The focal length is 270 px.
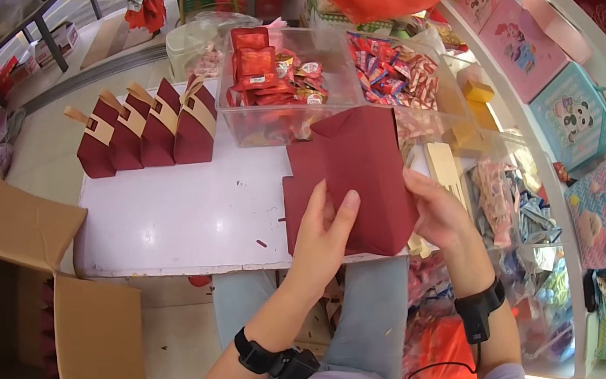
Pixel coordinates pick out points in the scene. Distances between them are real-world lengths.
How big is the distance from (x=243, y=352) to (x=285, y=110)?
17.00 inches

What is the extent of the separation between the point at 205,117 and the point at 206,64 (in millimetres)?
548

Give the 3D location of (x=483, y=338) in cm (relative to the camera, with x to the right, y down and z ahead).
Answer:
(22.8, 18.2, 24.7)

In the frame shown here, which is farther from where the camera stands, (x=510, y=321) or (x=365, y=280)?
(x=365, y=280)

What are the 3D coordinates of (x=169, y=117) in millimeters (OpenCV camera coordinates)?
(-267, -149, 483)

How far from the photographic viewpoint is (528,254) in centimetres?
63.3

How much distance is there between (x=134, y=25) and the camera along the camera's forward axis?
4.081 feet

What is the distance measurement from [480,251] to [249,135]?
1.508 feet

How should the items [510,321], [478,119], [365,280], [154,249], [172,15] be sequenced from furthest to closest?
[172,15], [478,119], [365,280], [154,249], [510,321]

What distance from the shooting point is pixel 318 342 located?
2.631 feet

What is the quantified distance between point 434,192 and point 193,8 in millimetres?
2074

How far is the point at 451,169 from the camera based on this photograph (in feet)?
1.87

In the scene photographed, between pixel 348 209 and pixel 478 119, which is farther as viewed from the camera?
pixel 478 119

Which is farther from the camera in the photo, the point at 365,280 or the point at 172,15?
the point at 172,15

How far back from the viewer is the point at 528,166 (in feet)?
2.07

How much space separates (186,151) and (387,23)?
0.91 m

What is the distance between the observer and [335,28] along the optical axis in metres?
0.91

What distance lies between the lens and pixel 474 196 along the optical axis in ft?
1.85

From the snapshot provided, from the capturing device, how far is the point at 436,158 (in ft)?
1.90

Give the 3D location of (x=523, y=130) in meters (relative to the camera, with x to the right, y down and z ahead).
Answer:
(0.667, -0.207, 0.612)

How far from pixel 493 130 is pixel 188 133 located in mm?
784

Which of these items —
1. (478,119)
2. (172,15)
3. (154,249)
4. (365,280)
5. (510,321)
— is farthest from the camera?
(172,15)

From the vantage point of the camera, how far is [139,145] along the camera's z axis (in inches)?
18.46
